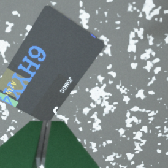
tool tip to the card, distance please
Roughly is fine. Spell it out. sixty-eight millimetres
